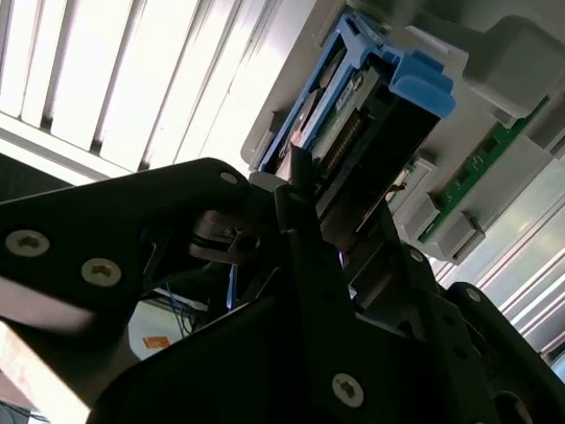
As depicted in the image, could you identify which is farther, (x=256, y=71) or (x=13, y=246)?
(x=256, y=71)

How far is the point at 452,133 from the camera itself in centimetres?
30.0

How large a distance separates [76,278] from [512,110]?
160 mm

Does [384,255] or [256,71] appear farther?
[256,71]

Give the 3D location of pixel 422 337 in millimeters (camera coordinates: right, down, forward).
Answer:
(31, 28, 88)

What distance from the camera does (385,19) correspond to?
26.7 cm

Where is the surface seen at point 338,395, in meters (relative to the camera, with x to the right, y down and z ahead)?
(0.009, 0.028, 0.063)

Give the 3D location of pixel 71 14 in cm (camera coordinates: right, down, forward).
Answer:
(-14.3, -13.4, 28.8)

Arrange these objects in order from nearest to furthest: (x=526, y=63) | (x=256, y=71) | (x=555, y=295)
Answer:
(x=526, y=63) → (x=256, y=71) → (x=555, y=295)

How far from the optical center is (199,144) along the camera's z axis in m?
0.33

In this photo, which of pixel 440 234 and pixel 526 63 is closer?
pixel 526 63

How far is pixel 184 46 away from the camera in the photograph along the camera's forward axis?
29.2 centimetres

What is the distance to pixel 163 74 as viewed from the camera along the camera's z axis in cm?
30.4

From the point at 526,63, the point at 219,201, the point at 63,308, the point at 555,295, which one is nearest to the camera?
the point at 63,308

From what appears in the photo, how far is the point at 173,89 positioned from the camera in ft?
1.01

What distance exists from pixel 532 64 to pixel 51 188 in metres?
1.42

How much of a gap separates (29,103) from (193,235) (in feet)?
0.95

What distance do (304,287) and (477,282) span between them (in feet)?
1.14

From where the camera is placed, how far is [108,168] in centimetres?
34.6

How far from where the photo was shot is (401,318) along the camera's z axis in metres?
0.10

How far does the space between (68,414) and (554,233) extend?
0.39 metres

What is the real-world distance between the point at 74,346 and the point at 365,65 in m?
0.13

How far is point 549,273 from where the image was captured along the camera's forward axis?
0.37 metres
